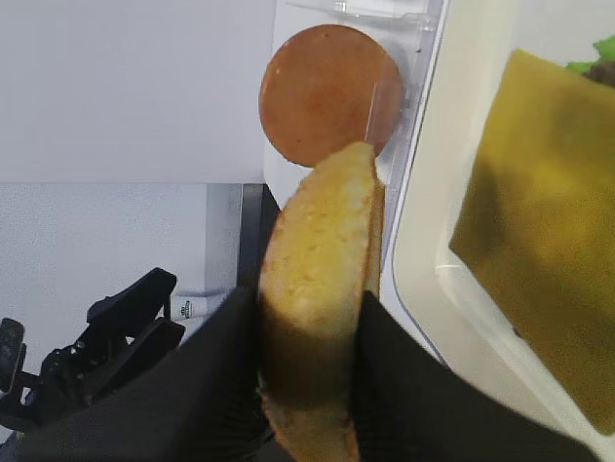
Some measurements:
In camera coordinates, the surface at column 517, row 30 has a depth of 21.9 cm.
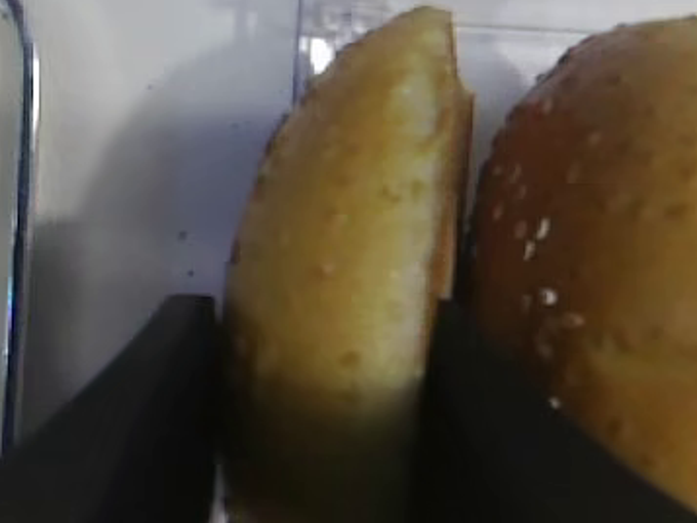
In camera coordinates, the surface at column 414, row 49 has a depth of 12.0 cm.
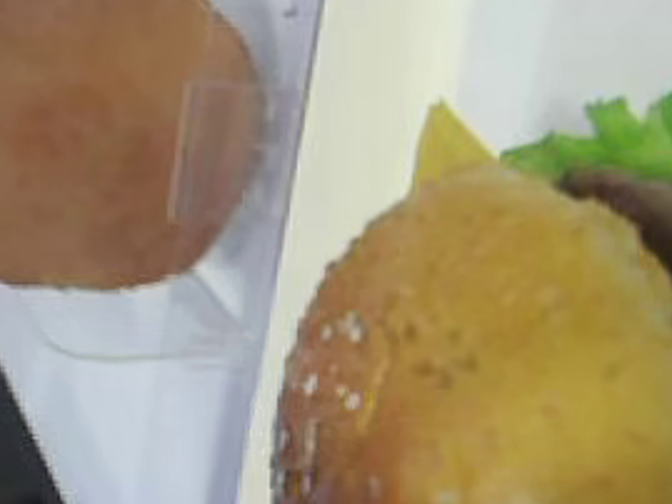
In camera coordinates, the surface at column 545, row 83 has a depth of 22.9 cm.
